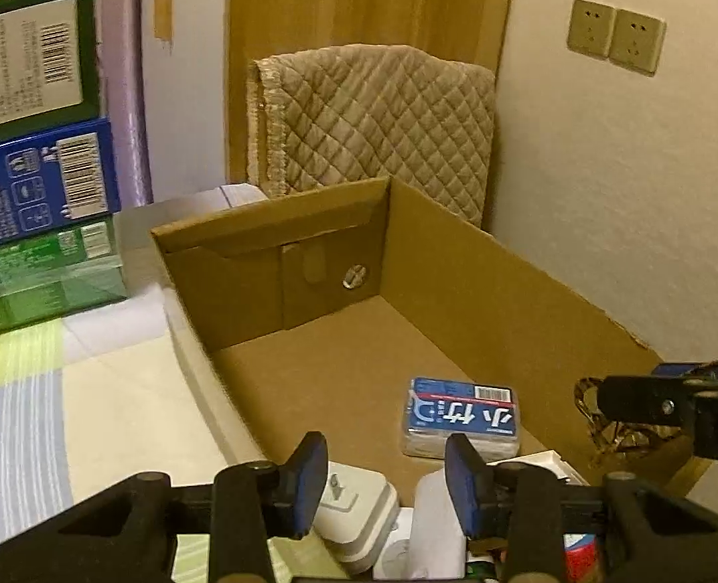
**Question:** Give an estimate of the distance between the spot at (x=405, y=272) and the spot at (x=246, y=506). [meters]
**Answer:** 0.37

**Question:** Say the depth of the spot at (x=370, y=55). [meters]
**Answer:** 0.65

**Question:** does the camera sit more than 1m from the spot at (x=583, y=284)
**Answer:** no

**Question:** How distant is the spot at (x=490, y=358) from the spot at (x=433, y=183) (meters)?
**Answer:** 0.47

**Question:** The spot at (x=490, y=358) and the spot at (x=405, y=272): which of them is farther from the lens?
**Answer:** spot at (x=405, y=272)

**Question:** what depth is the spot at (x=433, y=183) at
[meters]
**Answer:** 0.79

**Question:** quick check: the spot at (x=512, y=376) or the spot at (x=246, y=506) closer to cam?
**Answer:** spot at (x=246, y=506)

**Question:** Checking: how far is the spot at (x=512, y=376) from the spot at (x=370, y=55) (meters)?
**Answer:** 0.50

